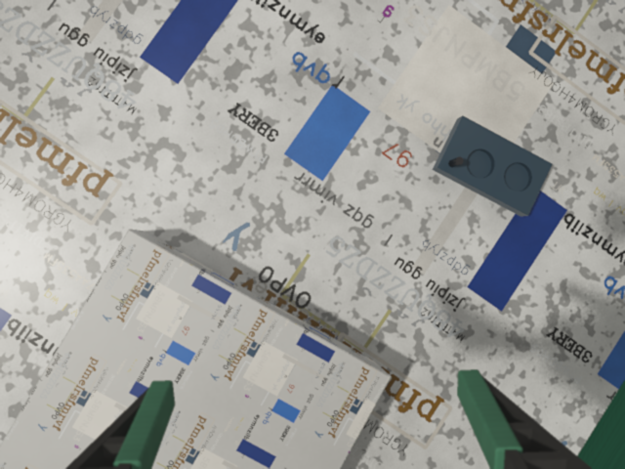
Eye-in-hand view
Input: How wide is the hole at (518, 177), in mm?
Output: about 23 mm
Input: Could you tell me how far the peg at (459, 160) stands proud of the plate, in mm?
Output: about 17 mm
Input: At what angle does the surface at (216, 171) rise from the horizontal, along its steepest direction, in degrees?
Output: about 0°
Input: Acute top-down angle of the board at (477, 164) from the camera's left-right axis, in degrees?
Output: about 27°
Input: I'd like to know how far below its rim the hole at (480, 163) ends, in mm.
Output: about 7 mm
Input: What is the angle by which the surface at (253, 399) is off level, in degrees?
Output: about 0°
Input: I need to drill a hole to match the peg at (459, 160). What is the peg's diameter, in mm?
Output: about 6 mm
